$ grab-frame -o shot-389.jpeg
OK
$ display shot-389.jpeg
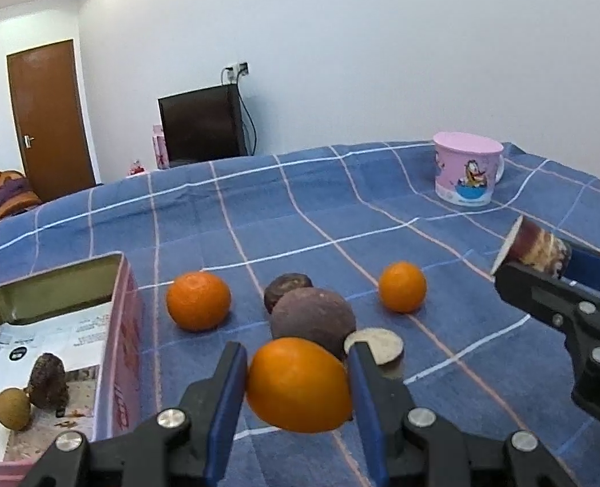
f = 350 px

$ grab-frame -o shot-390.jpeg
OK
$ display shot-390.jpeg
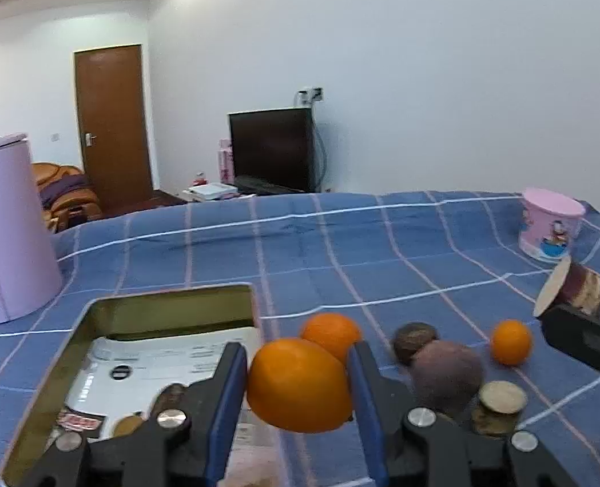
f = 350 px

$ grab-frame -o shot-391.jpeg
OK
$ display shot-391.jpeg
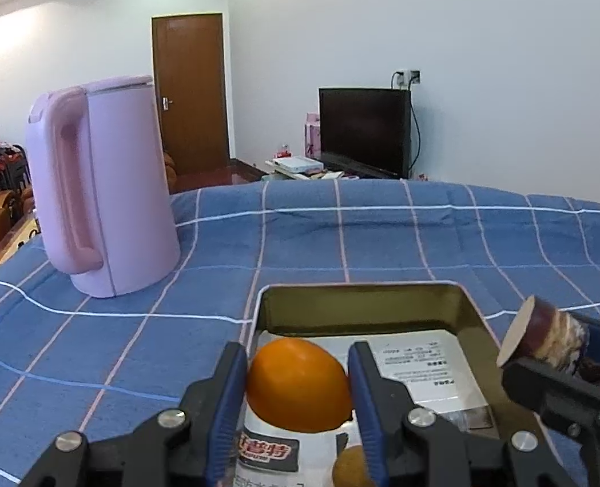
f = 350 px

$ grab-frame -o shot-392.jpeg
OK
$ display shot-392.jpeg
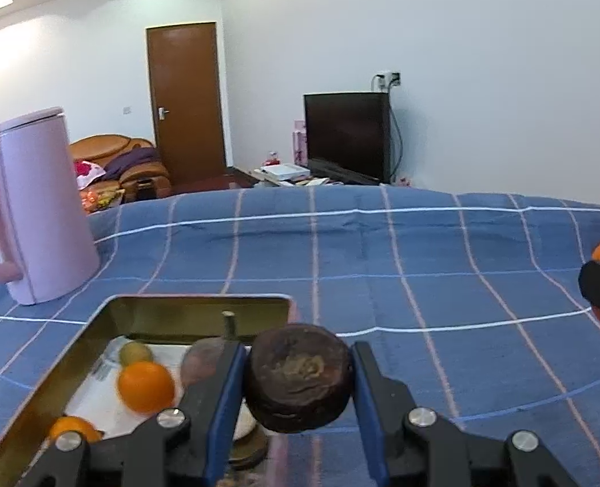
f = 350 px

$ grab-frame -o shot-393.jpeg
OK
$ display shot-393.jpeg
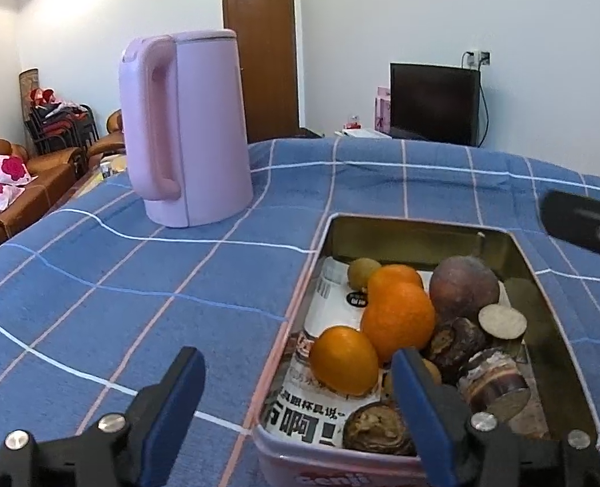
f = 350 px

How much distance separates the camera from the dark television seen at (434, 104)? I'd estimate 1.654 m.
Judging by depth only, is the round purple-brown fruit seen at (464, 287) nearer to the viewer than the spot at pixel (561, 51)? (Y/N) Y
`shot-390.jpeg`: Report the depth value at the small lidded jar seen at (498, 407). It's 0.164 m away.
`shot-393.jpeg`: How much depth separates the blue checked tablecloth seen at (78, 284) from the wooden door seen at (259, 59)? The wooden door seen at (259, 59) is farther by 3.546 m.
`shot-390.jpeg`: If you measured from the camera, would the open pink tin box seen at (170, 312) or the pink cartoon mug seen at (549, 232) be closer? Going with the open pink tin box.
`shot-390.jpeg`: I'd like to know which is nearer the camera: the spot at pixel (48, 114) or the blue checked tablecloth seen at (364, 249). Should be the blue checked tablecloth seen at (364, 249).
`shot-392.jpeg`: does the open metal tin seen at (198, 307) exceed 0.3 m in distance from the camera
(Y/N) N
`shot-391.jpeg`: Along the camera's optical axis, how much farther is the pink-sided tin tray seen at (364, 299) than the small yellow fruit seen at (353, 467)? 0.113 m more distance.
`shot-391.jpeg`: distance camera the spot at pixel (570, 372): Around 0.094 m.
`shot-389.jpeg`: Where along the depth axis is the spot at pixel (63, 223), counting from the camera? 0.389 m from the camera.
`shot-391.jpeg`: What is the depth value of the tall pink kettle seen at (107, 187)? I'd say 0.283 m.
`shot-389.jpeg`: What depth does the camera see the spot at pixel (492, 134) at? About 0.968 m from the camera.
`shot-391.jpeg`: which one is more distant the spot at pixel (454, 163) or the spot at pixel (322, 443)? Probably the spot at pixel (454, 163).
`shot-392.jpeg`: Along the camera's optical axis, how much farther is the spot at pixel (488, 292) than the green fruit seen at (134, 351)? The spot at pixel (488, 292) is 0.088 m farther back.
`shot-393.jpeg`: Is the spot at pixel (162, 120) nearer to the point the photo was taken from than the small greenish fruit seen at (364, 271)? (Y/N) N
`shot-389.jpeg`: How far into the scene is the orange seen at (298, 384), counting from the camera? Roughly 0.104 m from the viewpoint.
